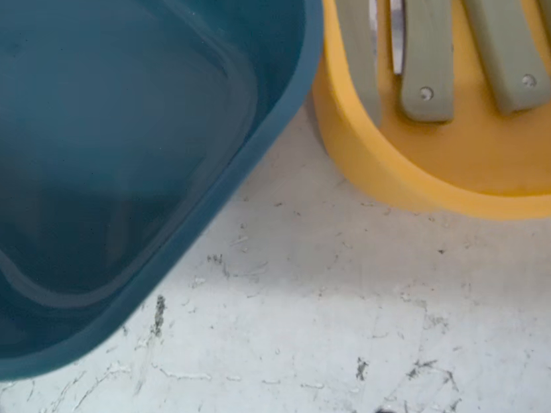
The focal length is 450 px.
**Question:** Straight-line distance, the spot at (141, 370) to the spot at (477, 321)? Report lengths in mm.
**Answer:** 140

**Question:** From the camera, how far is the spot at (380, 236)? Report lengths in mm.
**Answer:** 203

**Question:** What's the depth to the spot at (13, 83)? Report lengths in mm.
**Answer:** 189

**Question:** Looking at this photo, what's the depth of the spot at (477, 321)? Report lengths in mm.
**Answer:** 203

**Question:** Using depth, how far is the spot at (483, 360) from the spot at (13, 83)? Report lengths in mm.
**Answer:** 232

